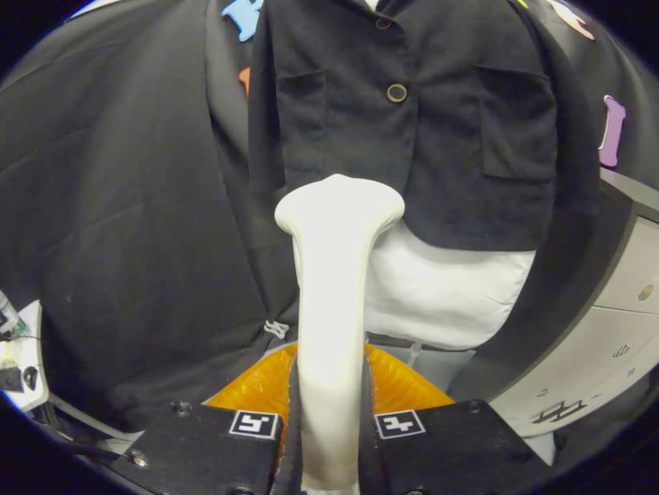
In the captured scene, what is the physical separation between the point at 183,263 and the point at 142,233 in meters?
0.216

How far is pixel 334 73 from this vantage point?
0.769 ft

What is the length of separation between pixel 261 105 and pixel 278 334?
4.046 feet

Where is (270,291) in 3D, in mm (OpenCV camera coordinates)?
(-290, 249, 1244)

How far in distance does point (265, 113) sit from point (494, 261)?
1.217 feet

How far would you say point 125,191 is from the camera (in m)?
0.594

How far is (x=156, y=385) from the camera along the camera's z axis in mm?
828

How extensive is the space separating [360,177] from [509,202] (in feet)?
0.555

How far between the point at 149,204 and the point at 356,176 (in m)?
0.738

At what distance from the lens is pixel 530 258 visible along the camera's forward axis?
23.2 cm

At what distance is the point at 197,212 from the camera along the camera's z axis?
0.833m

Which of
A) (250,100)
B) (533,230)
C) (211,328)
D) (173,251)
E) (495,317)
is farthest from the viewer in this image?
(211,328)

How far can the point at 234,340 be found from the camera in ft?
3.836

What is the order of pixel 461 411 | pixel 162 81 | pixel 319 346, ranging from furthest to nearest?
pixel 162 81
pixel 319 346
pixel 461 411

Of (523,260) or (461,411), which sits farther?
(523,260)

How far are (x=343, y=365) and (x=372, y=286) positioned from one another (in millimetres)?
236

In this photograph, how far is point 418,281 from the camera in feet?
0.999

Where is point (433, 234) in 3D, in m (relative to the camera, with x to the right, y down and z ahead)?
(0.115, -0.016, 0.271)

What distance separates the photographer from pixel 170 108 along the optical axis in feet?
1.950

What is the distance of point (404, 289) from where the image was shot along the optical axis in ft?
1.034

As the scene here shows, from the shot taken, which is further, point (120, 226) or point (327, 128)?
point (120, 226)

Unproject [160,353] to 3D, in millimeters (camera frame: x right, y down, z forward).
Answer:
(-736, 532, 854)

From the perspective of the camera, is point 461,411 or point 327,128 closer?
point 461,411
